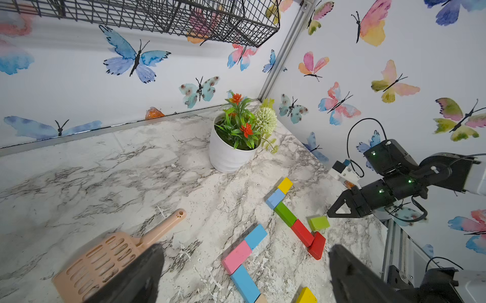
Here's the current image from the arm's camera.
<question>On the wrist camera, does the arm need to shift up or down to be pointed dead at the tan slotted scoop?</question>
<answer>Down</answer>
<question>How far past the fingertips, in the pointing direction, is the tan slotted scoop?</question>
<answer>0.100 m</answer>
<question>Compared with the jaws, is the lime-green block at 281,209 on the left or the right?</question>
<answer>Right</answer>
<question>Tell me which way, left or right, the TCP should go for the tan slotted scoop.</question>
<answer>Left</answer>
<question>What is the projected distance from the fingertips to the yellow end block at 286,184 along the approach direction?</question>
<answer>0.365 m</answer>
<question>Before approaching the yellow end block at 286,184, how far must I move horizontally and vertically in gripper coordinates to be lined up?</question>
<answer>0.125 m to the right, 0.226 m down</answer>
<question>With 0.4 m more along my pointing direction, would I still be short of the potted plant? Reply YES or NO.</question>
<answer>NO</answer>
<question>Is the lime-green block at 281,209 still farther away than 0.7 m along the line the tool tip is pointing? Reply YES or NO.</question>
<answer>NO</answer>
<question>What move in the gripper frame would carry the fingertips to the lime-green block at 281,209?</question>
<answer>0.096 m to the right, 0.244 m down, 0.284 m forward</answer>
